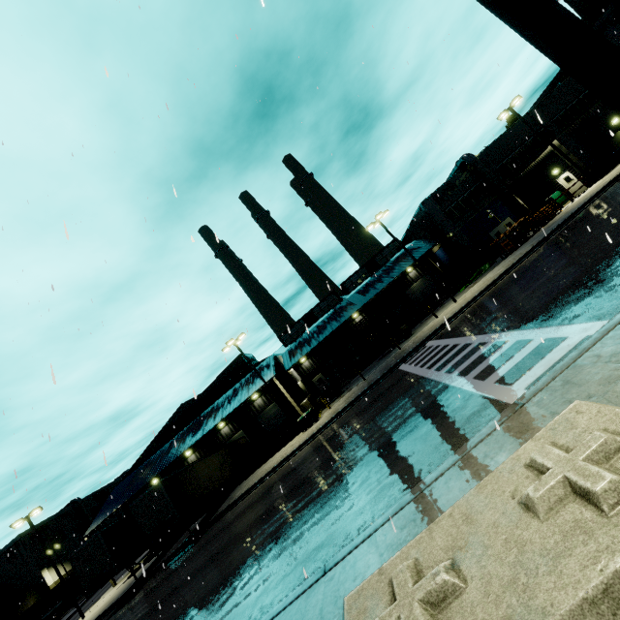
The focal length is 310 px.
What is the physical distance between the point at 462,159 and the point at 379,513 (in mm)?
38951

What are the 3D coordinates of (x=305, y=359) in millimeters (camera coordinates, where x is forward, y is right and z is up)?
(41750, -587, -6719)

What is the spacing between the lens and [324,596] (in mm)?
5355

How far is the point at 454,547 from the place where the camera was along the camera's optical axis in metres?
1.61

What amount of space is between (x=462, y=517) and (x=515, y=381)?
716 centimetres

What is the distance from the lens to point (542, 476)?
152cm

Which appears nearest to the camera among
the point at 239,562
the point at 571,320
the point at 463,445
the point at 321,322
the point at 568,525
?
the point at 568,525

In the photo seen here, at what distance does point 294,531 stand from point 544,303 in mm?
11211

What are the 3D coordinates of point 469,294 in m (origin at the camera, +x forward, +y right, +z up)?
(24.42, 12.55, 1.26)

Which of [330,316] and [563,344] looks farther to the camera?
[330,316]

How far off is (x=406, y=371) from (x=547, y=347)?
10.5 metres

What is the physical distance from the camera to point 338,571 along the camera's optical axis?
223 inches

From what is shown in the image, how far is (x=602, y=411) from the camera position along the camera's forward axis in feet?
5.49

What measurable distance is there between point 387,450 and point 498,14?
9987 millimetres

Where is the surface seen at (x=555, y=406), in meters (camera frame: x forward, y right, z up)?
(5.20, 4.12, -1.62)

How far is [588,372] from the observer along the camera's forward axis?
5336 millimetres

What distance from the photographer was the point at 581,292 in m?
9.30

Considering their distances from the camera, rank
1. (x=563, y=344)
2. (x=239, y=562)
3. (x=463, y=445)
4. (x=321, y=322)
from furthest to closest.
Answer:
(x=321, y=322) > (x=239, y=562) > (x=563, y=344) > (x=463, y=445)

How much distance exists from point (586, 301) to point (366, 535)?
8.31m

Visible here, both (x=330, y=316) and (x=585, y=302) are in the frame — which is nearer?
(x=585, y=302)

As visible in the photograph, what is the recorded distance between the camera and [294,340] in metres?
45.1

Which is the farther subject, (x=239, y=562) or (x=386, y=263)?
(x=386, y=263)

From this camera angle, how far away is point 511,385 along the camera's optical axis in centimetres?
753
